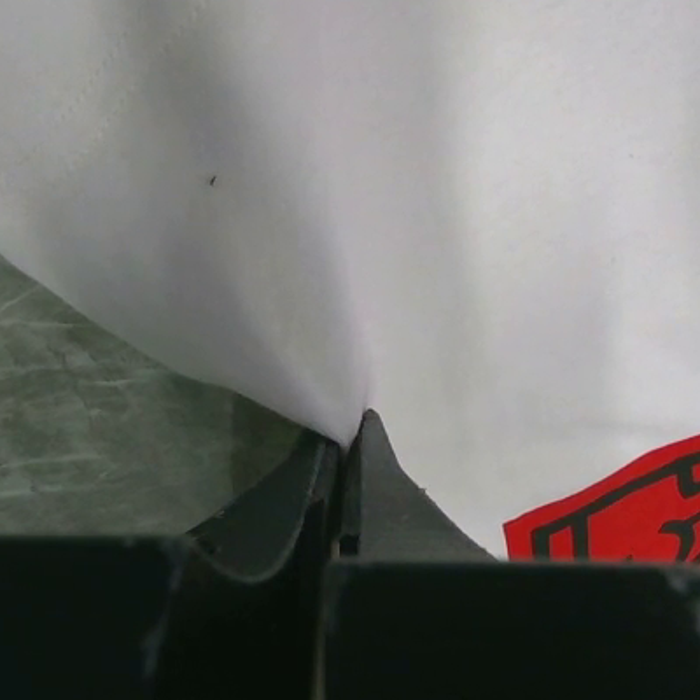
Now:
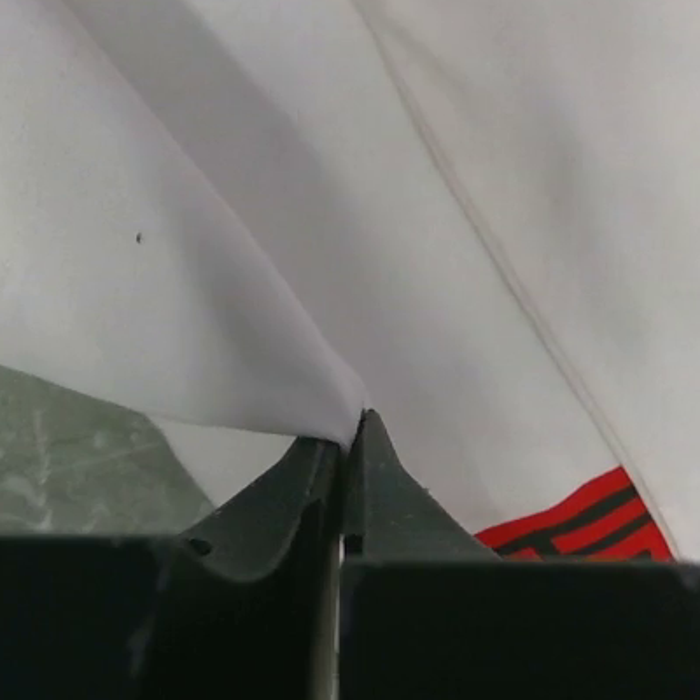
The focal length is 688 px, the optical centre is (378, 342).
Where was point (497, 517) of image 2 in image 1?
[671, 434]
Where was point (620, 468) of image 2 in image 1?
out of view
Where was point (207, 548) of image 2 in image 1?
on the gripper
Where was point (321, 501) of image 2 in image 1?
on the gripper
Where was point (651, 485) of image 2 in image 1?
out of view
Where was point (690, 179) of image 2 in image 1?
out of view
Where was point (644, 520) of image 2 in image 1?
out of view
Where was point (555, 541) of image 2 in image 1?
out of view
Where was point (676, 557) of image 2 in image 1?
out of view
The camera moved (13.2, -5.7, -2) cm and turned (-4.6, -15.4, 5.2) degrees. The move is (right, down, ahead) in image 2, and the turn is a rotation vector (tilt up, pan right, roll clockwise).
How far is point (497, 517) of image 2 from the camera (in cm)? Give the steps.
Match in image 1: (671, 434)
Lens distortion: small
Without the rotation = (671, 434) rotated by (4.6, 15.4, -5.2) degrees = (928, 348)
Disparity in x = 928 - 497 = 431 px
Pixels from centre = 928 - 378 = 550 px
Depth = (focal length * move right - pixels from centre * move ahead) / disparity = (688 * 13.2 - 550 * (-2)) / 431 = (9081.6 - (-1100)) / 431 = 10181.6 / 431 = 23.6 cm
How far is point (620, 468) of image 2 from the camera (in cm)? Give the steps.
Match in image 1: out of view, so can't triangulate
Estimated depth ≈ 23.4 cm
